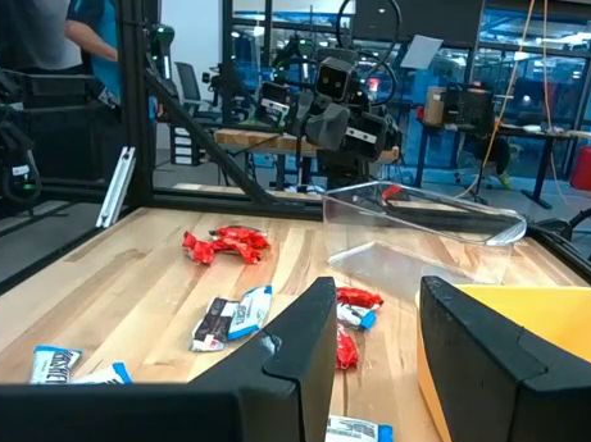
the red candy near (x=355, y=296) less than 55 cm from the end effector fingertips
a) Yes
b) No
a)
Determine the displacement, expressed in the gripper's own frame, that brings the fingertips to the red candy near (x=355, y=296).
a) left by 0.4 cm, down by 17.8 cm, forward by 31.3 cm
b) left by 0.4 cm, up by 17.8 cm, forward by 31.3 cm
a)
